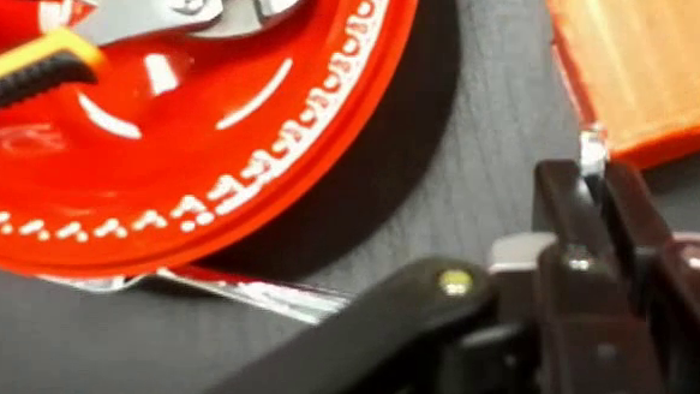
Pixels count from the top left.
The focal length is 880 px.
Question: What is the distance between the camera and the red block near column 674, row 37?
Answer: 0.211 meters

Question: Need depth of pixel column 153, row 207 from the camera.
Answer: 0.237 meters

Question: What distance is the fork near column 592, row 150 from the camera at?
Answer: 0.168 meters

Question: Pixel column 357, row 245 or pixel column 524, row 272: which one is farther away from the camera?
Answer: pixel column 357, row 245

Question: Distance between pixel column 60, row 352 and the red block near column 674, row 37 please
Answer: 0.207 meters

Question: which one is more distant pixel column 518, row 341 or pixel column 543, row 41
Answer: pixel column 543, row 41

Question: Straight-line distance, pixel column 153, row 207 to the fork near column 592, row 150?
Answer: 0.121 meters

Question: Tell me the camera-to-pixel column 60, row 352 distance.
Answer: 0.289 meters

